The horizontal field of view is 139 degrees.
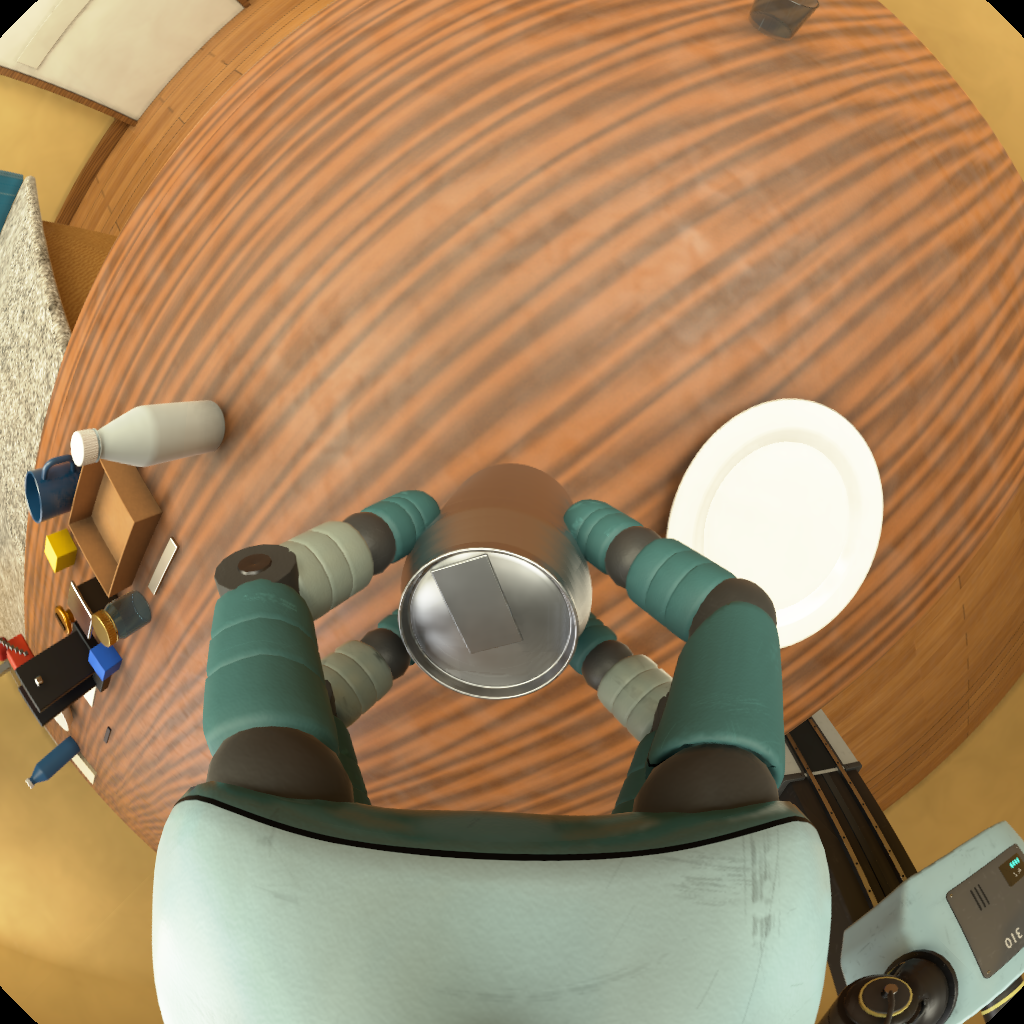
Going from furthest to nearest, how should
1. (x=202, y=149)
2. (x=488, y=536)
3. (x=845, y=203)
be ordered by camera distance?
(x=202, y=149) > (x=845, y=203) > (x=488, y=536)

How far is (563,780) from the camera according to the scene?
42.9cm

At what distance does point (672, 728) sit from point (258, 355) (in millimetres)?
435

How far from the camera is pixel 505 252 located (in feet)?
0.98

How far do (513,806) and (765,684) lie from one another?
1.762ft

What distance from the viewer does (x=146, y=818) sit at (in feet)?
2.50

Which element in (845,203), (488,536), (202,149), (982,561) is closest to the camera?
(488,536)

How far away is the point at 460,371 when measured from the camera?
32.7 cm

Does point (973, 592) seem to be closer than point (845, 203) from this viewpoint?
No

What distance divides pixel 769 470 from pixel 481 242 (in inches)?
12.17

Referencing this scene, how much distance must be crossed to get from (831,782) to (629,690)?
0.84 meters

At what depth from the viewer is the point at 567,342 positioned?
1.025ft

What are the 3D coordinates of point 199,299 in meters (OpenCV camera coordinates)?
(-0.341, -0.232, 0.329)

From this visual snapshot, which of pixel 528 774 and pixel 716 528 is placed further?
pixel 528 774

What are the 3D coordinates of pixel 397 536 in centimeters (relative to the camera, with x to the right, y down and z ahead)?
(-2.8, 0.6, 10.0)

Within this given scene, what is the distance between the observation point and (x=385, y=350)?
1.076ft

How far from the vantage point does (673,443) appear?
323 mm

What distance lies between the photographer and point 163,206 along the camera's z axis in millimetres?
299

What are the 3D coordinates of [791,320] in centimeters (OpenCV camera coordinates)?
(24.2, -16.6, 28.2)

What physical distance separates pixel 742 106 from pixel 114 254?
2.589 ft

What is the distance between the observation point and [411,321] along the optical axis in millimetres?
320

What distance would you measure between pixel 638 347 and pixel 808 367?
16.1cm

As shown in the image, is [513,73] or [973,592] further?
[973,592]
